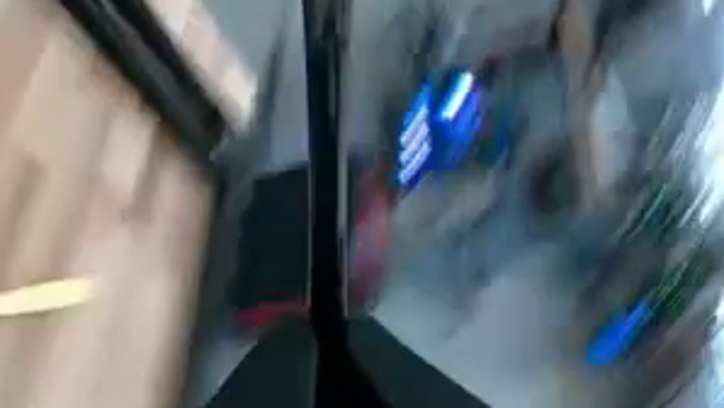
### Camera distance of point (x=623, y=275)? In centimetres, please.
about 340.3cm

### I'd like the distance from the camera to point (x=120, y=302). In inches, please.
about 22.6in

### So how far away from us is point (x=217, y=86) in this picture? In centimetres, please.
about 77.7cm

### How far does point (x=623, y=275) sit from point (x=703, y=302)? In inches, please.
about 11.9in

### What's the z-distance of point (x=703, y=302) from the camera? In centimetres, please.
about 328.8cm

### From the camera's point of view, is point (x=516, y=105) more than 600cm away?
no

